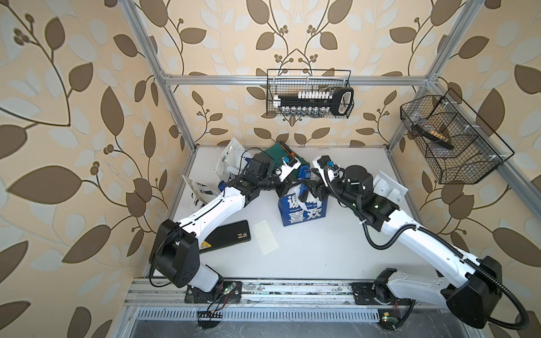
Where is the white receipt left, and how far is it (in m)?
(268, 242), 0.881 m
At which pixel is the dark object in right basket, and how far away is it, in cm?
(427, 135), 75.2 cm
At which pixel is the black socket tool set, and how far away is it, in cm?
(337, 102), 82.8 cm
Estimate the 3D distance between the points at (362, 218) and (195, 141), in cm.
105.4
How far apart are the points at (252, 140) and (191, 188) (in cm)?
55.8
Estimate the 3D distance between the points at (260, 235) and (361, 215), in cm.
49.9
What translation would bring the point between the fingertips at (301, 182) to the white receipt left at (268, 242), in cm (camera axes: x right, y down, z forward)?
-12.9, 26.3, 10.2
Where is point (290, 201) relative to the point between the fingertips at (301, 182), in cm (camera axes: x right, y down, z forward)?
-3.6, 8.2, 5.4
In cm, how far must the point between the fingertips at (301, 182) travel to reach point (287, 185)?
10.6
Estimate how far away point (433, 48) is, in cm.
84.3
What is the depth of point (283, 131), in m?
1.179
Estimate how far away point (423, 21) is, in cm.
77.6
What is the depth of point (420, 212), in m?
1.021
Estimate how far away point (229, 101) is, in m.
1.042
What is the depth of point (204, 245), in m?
0.846
